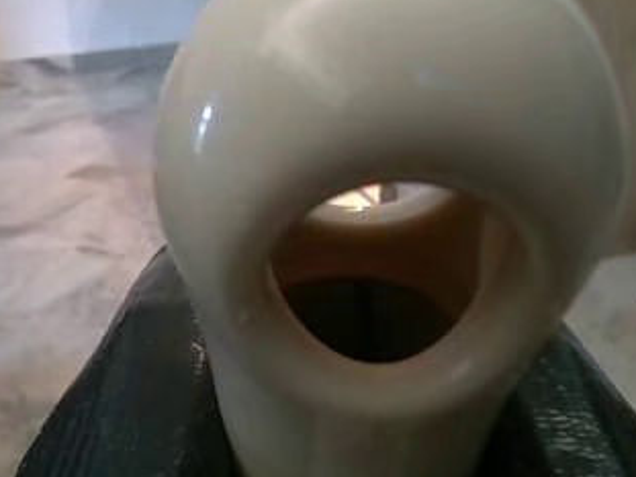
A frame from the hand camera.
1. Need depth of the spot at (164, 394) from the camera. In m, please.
approximately 0.065 m
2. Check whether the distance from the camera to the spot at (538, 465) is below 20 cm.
yes
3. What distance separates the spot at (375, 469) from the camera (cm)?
approximately 6.0 cm
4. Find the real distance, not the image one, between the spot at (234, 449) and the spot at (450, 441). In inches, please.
approximately 0.7 in
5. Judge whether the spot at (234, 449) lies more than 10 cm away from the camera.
no
